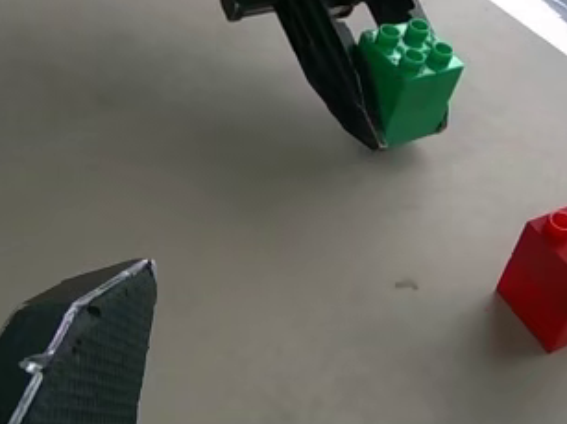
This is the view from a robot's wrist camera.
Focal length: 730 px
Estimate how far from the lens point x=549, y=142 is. Around 31.8 cm.
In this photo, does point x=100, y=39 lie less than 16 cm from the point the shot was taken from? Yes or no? No
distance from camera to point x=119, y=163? 28.9 cm from the camera.
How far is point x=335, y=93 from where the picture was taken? Its depth is about 29.2 cm.
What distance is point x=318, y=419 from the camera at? Roughly 21.7 cm from the viewpoint.
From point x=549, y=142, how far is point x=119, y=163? I'd say 18.6 cm.
